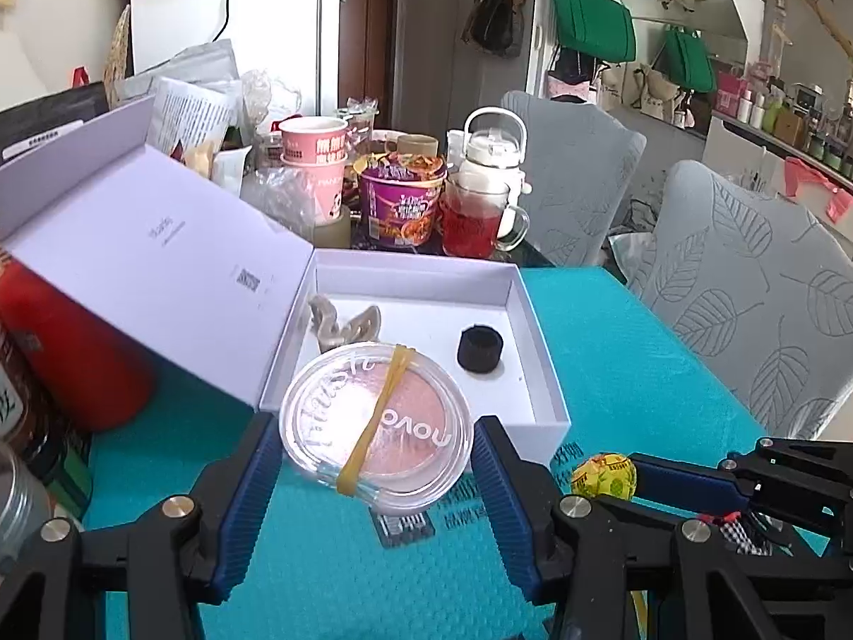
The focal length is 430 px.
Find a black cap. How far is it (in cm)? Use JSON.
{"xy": [480, 350], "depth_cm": 37.9}
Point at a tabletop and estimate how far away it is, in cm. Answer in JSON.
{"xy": [642, 396], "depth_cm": 36.5}
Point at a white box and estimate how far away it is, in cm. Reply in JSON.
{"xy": [536, 396], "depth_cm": 34.9}
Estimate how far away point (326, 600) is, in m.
0.223
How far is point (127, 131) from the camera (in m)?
0.338
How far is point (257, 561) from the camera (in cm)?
24.1
